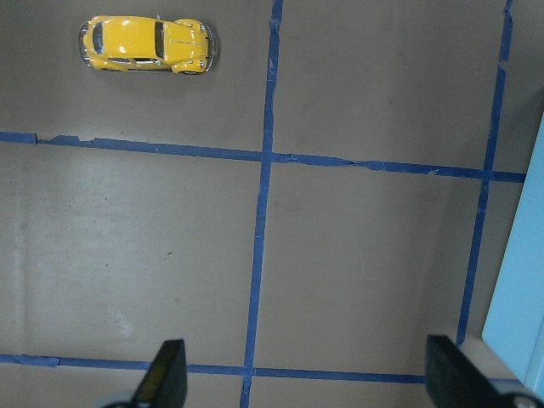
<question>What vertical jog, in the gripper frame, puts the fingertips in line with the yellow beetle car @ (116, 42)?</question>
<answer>up by 0.181 m</answer>
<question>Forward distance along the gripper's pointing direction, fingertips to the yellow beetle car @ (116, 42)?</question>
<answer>about 0.218 m</answer>
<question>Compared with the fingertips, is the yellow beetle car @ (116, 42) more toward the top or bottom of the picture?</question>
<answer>top</answer>
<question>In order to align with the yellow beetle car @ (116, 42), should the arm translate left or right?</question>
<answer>left</answer>
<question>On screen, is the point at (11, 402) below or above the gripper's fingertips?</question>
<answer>below</answer>
